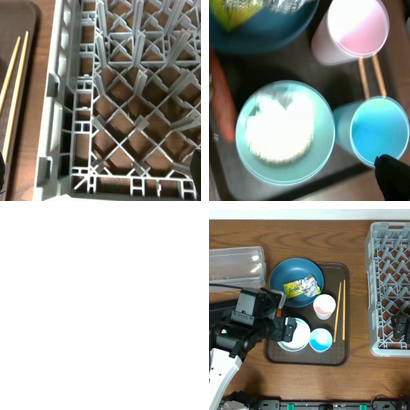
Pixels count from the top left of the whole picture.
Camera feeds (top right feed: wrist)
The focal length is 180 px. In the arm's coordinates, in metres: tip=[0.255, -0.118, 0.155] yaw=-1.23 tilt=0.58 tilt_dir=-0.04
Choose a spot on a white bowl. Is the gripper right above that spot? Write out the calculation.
White bowl: pixel (285, 131)
Where the gripper would land: (261, 134)
Error right in the picture ≈ 0.032 m
Error up in the picture ≈ 0.004 m
Picture right, in the arm's axes = (cos(yaw), sin(yaw)) = (cos(-1.23), sin(-1.23)) = (0.334, -0.942)
Picture up, in the arm's axes = (-sin(yaw), cos(yaw)) = (0.942, 0.334)
Move = error right × picture right + error up × picture up = 0.032 × (0.334, -0.942) + 0.004 × (0.942, 0.334) = (0.014, -0.029) m
Goal = tip + move = (0.255, -0.118) + (0.014, -0.029) = (0.269, -0.147) m
Length of the move = √(0.014² + (-0.029)²) = 0.032 m
Lined up (within 0.02 m)? 0.032 ≥ 0.02, so no
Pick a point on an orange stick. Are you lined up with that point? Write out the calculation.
Orange stick: pixel (219, 97)
Where the gripper would land: (261, 134)
Error right in the picture ≈ -0.053 m
Error up in the picture ≈ 0.045 m
Picture right, in the arm's axes = (cos(yaw), sin(yaw)) = (cos(-1.23), sin(-1.23)) = (0.334, -0.942)
Picture up, in the arm's axes = (-sin(yaw), cos(yaw)) = (0.942, 0.334)
Move = error right × picture right + error up × picture up = -0.053 × (0.334, -0.942) + 0.045 × (0.942, 0.334) = (0.025, 0.065) m
Goal = tip + move = (0.255, -0.118) + (0.025, 0.065) = (0.280, -0.053) m
Length of the move = √(0.025² + 0.065²) = 0.070 m
Lined up (within 0.02 m)? 0.070 ≥ 0.02, so no
